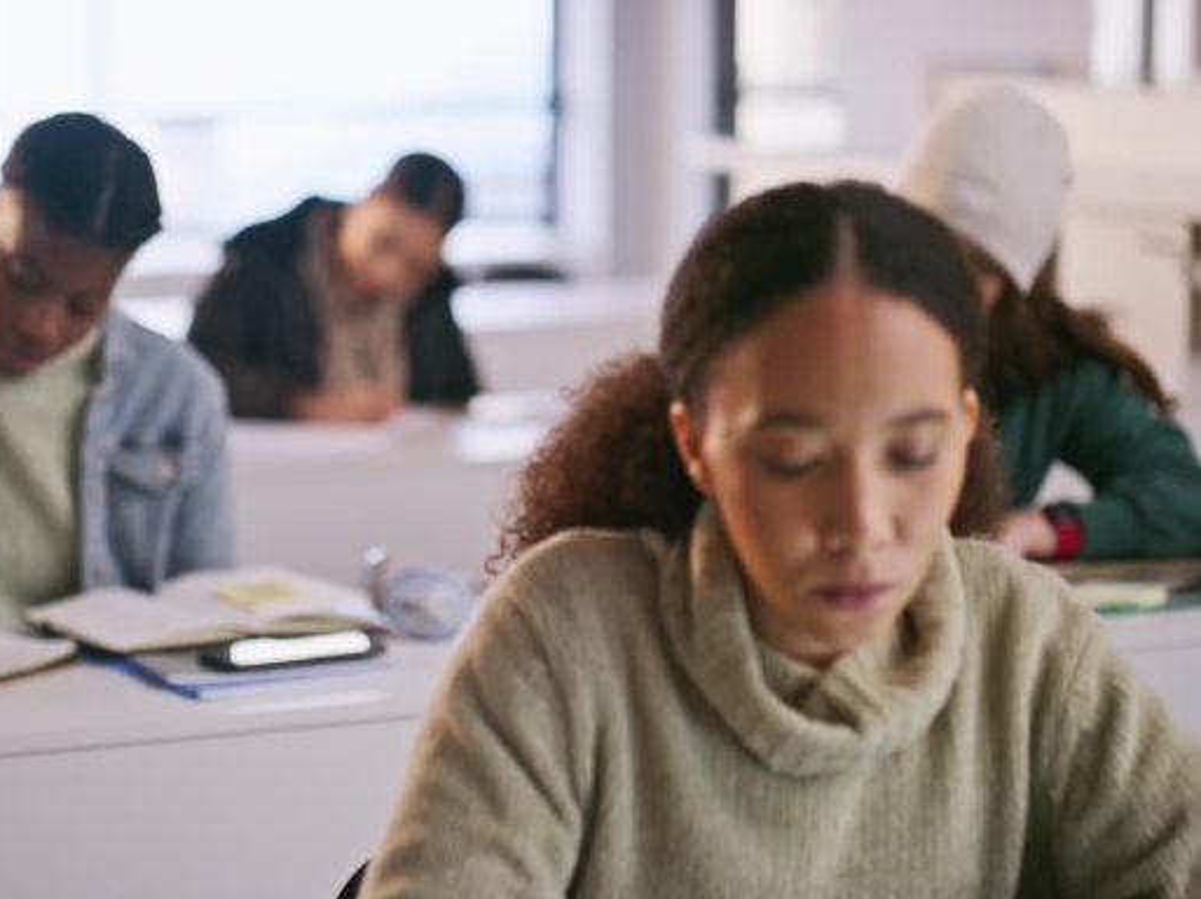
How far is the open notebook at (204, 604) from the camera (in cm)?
294.9
